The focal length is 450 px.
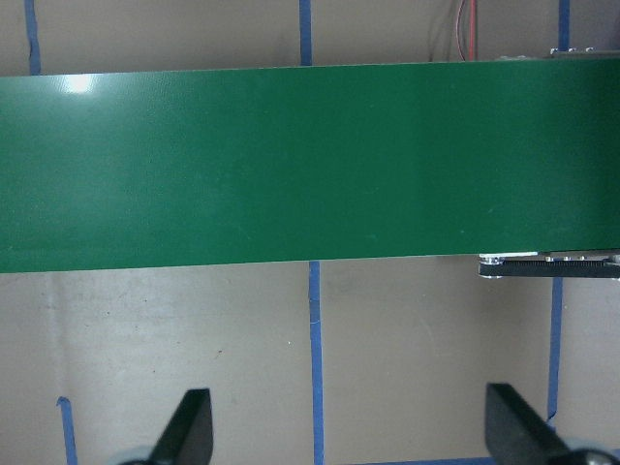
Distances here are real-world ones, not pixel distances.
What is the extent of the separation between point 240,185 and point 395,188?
0.120 meters

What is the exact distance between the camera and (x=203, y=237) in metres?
0.351

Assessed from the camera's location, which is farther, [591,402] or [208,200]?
[591,402]

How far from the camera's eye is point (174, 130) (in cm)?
34.1

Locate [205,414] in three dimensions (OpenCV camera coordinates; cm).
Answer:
(-3.3, 5.7, 14.0)

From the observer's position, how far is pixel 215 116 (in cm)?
34.0

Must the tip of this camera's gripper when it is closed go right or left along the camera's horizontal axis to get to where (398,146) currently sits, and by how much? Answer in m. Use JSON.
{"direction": "right", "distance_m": 0.055}

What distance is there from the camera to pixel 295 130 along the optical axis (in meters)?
0.343

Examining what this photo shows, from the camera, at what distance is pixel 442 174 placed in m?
0.349

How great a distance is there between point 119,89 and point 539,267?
1.185 feet

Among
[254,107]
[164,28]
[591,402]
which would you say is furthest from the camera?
[591,402]

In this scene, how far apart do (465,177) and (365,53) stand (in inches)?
5.86

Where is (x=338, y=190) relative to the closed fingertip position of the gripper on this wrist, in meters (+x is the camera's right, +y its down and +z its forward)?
(0.009, -0.090, 0.189)

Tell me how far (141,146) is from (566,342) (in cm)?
43.3

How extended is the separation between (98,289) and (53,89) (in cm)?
18.4

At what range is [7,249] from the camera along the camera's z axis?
34.7 cm

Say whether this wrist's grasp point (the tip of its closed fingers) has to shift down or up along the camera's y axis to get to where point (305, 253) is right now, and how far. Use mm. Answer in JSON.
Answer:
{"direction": "up", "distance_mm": 41}

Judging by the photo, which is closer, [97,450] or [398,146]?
[398,146]

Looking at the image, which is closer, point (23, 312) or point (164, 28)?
point (164, 28)

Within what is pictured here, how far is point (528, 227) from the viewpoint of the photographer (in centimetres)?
35.6

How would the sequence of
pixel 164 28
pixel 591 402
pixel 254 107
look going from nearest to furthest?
pixel 254 107, pixel 164 28, pixel 591 402

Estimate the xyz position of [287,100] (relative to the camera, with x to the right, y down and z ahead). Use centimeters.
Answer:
(-1.9, -10.0, 33.9)

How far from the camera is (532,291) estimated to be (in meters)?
0.439

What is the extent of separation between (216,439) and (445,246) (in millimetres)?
294

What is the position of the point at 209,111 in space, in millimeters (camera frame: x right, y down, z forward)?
(-77, -91, 340)

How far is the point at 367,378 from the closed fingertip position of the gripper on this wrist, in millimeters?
301

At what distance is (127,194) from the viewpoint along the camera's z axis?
346 millimetres
